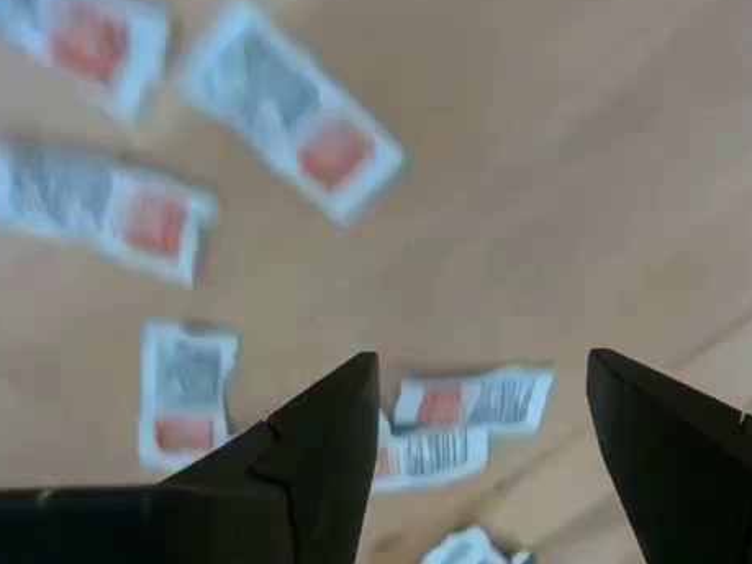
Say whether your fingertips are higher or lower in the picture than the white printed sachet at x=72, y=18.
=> In the picture, the fingertips appear lower than the white printed sachet at x=72, y=18.
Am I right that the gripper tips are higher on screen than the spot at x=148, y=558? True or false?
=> True.
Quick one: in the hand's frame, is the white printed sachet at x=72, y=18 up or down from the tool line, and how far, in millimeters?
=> Move 71 mm up.
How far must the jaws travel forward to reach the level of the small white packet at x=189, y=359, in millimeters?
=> Roughly 64 mm.
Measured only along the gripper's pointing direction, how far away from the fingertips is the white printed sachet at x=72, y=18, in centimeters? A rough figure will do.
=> Still 5 cm.
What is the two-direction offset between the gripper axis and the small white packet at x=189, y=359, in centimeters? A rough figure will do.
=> It's 9 cm to the left and 3 cm down in the gripper's frame.
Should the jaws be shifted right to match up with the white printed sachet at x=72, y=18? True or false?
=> false
